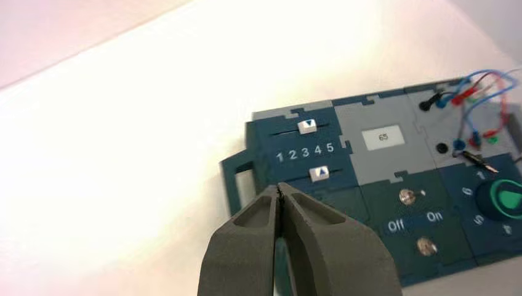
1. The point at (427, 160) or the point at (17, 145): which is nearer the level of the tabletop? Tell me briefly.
The point at (17, 145) is lower.
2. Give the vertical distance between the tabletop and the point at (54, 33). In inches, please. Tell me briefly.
It's 1.7 inches up.
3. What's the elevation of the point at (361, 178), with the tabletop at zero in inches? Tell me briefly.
Its height is 3.4 inches.
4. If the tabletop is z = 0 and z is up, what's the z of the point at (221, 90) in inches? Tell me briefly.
Its height is 0.0 inches.
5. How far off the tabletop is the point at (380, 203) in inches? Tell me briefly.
Its height is 3.4 inches.
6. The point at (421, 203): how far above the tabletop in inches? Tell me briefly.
Its height is 3.4 inches.
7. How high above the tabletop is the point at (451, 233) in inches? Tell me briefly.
Its height is 3.4 inches.
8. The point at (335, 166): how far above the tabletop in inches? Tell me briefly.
It's 3.5 inches up.
